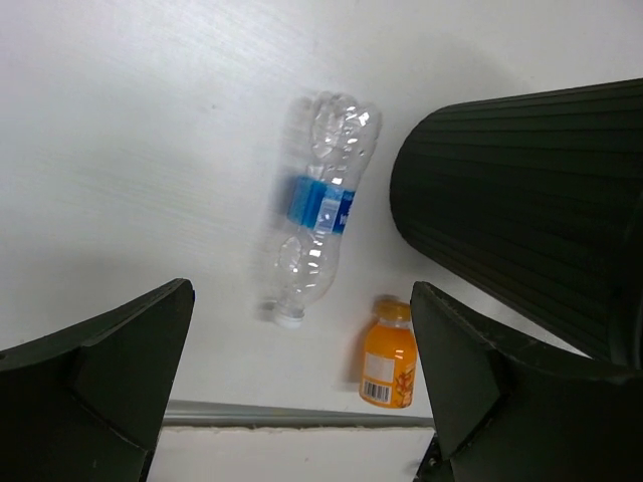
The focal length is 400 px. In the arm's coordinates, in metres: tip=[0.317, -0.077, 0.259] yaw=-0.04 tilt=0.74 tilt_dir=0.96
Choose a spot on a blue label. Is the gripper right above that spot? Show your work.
Blue label: pixel (318, 205)
Going straight down, the gripper lands at: (192, 197)
Error right in the picture ≈ 0.100 m
Error up in the picture ≈ -0.006 m
Picture right, in the arm's axes = (cos(yaw), sin(yaw)) = (cos(-0.04), sin(-0.04)) = (0.999, -0.040)
Picture up, in the arm's axes = (-sin(yaw), cos(yaw)) = (0.040, 0.999)
Move = error right · picture right + error up · picture up = 0.100 · (0.999, -0.040) + (-0.006) · (0.040, 0.999) = (0.100, -0.010) m
Goal = tip + move = (0.317, -0.077) + (0.100, -0.010) = (0.417, -0.087) m
Distance to move = √(0.100² + (-0.010)²) = 0.100 m
Lined up (within 0.02 m)? 0.100 ≥ 0.02, so no
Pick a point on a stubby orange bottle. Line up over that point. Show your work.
Stubby orange bottle: pixel (388, 356)
Going straight down, the gripper lands at: (192, 197)
Error right in the picture ≈ 0.192 m
Error up in the picture ≈ -0.187 m
Picture right, in the arm's axes = (cos(yaw), sin(yaw)) = (cos(-0.04), sin(-0.04)) = (0.999, -0.040)
Picture up, in the arm's axes = (-sin(yaw), cos(yaw)) = (0.040, 0.999)
Move = error right · picture right + error up · picture up = 0.192 · (0.999, -0.040) + (-0.187) · (0.040, 0.999) = (0.184, -0.194) m
Goal = tip + move = (0.317, -0.077) + (0.184, -0.194) = (0.501, -0.271) m
Distance to move = √(0.184² + (-0.194)²) = 0.267 m
Already lined up (within 0.02 m)? 0.267 ≥ 0.02, so no
